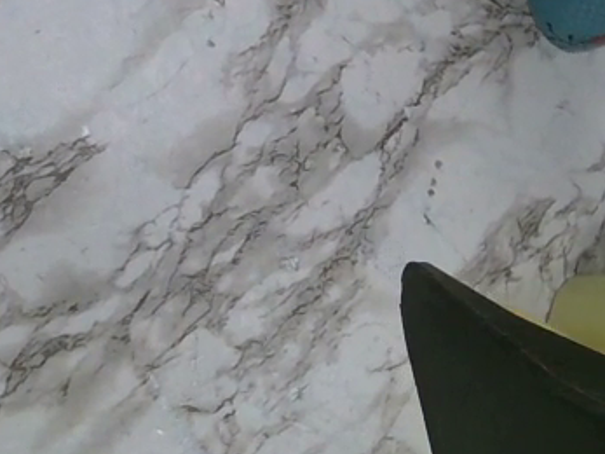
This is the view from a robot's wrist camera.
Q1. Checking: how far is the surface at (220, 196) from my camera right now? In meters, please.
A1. 0.352

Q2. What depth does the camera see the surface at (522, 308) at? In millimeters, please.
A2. 459

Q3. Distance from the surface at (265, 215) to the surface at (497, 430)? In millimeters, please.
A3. 269

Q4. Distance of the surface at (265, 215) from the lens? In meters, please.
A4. 0.365

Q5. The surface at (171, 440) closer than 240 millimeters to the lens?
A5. nope

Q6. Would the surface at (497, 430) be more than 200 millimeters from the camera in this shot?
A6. nope

